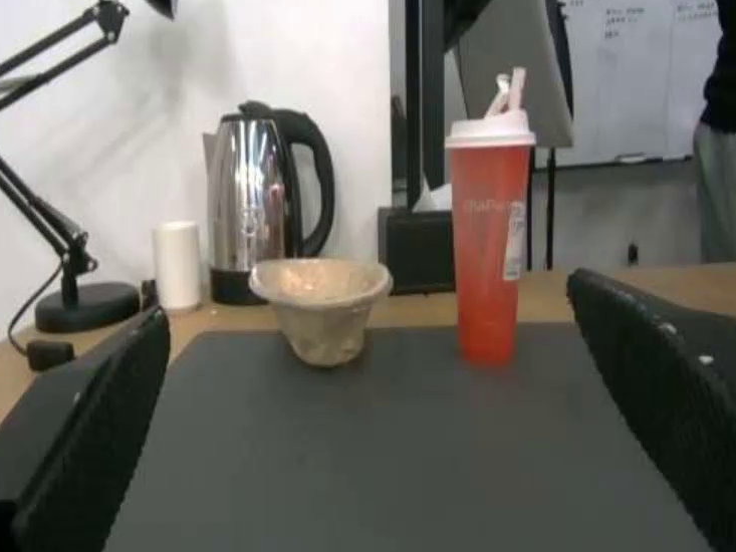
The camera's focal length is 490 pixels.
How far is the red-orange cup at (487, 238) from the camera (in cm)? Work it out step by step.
Physical span ≈ 6.7 cm
Endpoints: (454, 241), (524, 236)
Span in the image = √((524 - 454)² + (241 - 236)²) = 70 px
Depth = focal length · physical span / span in the image = 490 · 6.7 / 70 = 46.9 cm
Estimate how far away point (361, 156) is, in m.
0.865
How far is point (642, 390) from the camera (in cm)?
9.9
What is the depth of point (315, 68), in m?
0.851
